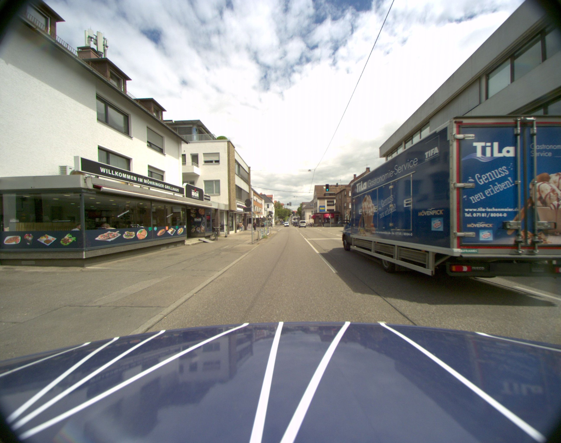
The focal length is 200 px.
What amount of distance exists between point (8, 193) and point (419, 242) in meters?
12.2

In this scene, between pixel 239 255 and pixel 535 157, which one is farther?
pixel 239 255

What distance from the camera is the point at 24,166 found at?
7223 mm

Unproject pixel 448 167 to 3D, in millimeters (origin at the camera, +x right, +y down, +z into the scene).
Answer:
(2858, -954, 3367)

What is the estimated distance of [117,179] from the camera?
792cm

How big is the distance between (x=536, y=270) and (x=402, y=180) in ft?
9.18

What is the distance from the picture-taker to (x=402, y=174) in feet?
15.6

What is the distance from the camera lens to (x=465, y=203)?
120 inches

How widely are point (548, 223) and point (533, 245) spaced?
1.07 feet

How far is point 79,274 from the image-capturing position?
640cm

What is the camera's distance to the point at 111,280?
5.82 meters

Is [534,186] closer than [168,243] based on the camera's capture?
Yes

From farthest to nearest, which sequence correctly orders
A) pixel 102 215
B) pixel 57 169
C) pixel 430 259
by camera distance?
1. pixel 102 215
2. pixel 57 169
3. pixel 430 259

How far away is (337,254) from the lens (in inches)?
385

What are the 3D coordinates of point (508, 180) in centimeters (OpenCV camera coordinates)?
(286, -54, 249)

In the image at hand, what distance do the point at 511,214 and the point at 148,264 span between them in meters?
10.1

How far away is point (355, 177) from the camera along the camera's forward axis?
53.8 metres

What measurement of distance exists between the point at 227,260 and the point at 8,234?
7.29 meters

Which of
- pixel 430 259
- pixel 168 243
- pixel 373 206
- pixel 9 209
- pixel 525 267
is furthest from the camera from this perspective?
pixel 168 243

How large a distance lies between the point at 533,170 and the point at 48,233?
42.8 ft

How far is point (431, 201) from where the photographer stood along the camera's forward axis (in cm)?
377

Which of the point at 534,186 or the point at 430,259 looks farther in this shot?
the point at 430,259

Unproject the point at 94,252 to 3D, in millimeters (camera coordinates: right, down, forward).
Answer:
(-6528, 988, 6885)
